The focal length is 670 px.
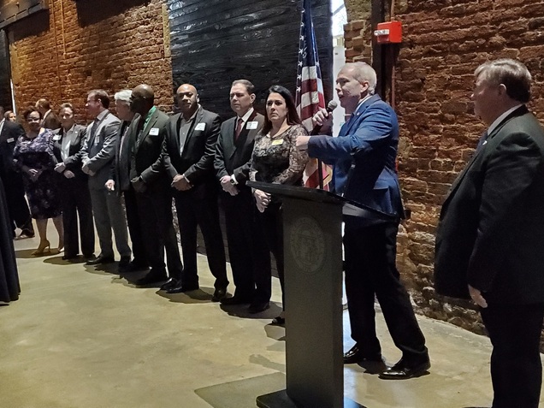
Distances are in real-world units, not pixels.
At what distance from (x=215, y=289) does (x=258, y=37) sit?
2.16 metres

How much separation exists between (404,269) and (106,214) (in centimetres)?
286

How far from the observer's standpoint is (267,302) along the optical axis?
4609 mm

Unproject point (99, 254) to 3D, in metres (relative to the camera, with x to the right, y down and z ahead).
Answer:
(-1.69, 0.50, 6.50)

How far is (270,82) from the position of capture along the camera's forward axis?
5558mm

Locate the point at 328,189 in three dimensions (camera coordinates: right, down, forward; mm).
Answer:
(338, -87, 4065)

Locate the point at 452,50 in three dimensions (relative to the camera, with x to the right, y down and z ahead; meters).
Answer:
(1.02, -0.87, 3.92)

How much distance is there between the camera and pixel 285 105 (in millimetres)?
3994

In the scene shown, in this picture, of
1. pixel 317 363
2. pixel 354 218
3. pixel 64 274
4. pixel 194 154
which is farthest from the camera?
pixel 64 274

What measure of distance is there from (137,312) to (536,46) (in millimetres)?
3003

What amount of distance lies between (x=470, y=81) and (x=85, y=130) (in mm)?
3578

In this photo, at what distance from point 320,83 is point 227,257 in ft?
8.41

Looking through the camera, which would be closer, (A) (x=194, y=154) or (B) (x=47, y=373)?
(B) (x=47, y=373)

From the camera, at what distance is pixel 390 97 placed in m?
4.28

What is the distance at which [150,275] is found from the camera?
17.9ft

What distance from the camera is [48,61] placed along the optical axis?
382 inches

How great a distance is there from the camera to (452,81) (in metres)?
3.95

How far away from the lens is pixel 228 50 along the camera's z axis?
6.09 meters

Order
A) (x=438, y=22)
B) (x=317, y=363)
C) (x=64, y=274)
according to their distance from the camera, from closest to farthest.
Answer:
(x=317, y=363), (x=438, y=22), (x=64, y=274)

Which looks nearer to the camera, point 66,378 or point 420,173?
point 66,378

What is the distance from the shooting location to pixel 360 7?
440cm

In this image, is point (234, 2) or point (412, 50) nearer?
point (412, 50)

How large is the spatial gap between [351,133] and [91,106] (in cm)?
325
